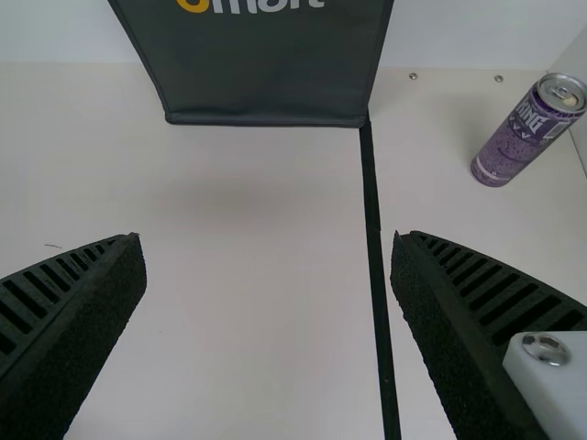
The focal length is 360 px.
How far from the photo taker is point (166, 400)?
38.5 cm

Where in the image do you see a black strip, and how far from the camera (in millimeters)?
(374, 248), 461 millimeters

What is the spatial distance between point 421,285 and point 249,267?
0.37m

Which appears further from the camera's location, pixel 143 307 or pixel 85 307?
pixel 143 307

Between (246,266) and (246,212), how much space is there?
75mm

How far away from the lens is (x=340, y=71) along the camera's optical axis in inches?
17.98

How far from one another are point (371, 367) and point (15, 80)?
68.6cm

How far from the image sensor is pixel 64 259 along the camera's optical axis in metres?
0.09

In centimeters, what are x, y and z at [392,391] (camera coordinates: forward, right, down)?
(39.0, 10.7, 18.8)

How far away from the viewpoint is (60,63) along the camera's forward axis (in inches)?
23.29

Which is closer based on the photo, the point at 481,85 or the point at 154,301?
the point at 154,301

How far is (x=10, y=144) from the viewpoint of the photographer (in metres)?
0.52

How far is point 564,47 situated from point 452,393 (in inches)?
27.28

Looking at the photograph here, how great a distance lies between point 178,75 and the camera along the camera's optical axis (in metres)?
0.46

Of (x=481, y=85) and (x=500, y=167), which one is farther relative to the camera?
(x=481, y=85)

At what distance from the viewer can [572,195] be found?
49.7 centimetres

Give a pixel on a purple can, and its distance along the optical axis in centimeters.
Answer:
(528, 133), 39.6 centimeters

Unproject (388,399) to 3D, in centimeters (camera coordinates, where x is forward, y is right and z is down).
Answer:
(38.7, 10.2, 19.5)

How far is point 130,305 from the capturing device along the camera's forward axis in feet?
0.34
